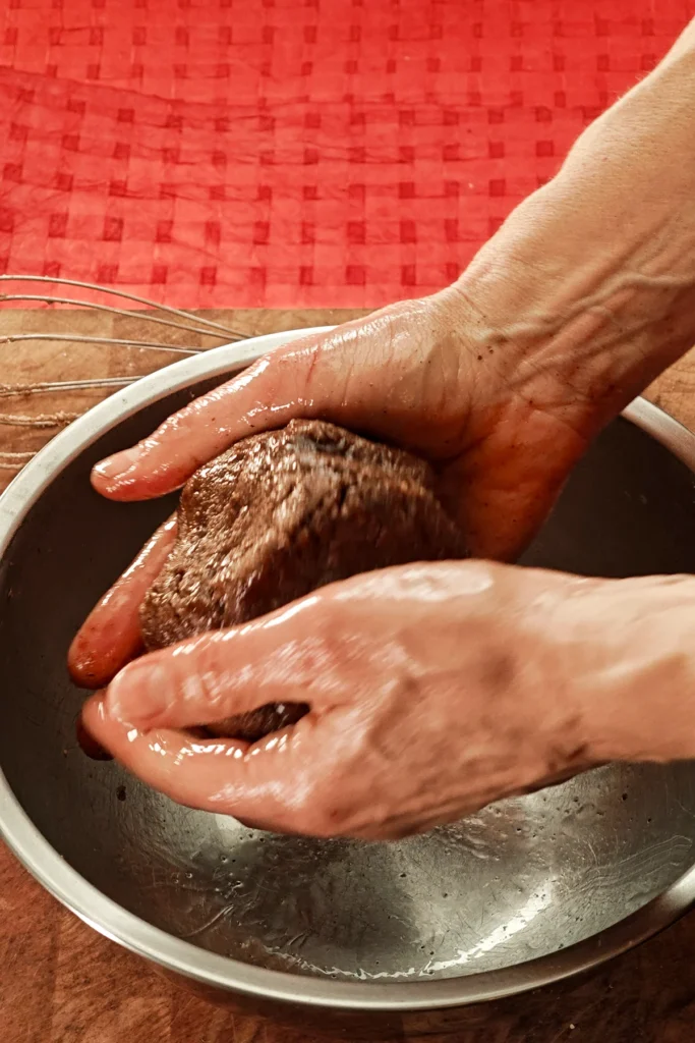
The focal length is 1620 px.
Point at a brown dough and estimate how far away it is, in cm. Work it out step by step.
Location: (291, 536)
Edges: (143, 626), (416, 458)
Size in pixels = √((416 - 143)² + (626 - 458)²) = 321 px
True size ≈ 10.0 cm
Depth = focal length · true size / size in pixels = 1620 · 10.0 / 321 = 50.5 cm
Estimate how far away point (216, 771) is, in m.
0.470
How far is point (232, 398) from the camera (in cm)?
55.4
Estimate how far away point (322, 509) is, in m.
0.493
